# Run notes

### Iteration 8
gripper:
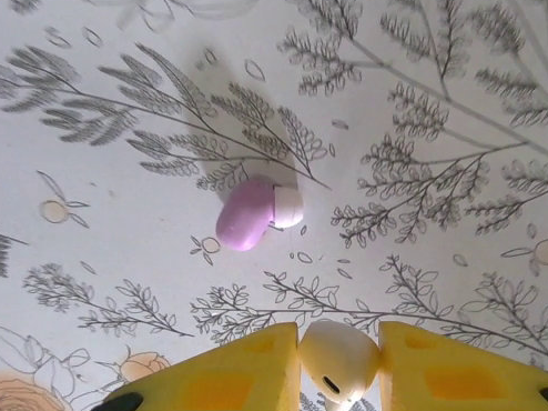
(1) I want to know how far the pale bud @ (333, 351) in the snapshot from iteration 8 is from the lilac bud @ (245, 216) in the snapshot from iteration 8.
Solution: 5 centimeters

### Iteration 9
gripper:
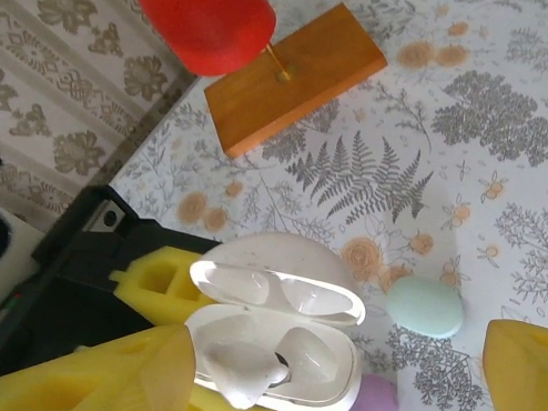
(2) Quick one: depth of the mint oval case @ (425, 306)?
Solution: 33 centimeters
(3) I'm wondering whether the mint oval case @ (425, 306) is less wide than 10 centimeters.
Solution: Yes
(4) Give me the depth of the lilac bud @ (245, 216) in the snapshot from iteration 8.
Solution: 12 centimeters
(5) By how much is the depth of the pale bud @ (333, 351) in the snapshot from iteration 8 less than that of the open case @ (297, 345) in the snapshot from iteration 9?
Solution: 3 centimeters
